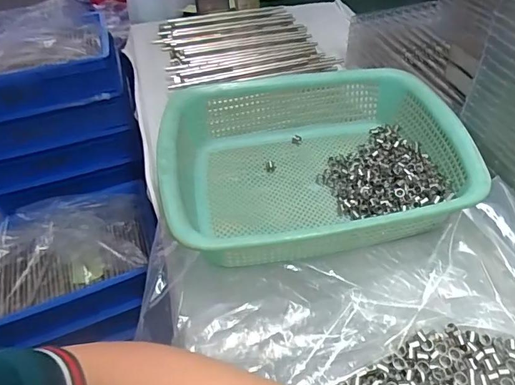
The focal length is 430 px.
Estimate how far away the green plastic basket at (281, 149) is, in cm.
44.1
